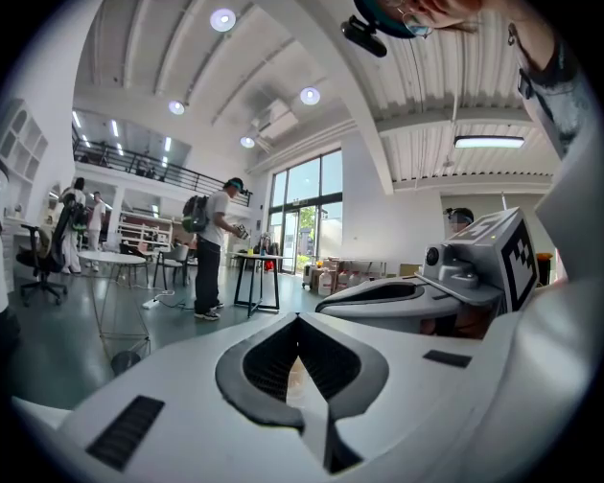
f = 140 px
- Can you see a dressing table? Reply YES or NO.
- NO.
- How far does the camera sit from the standing person seen at [214, 250]?
- 1.41 m.
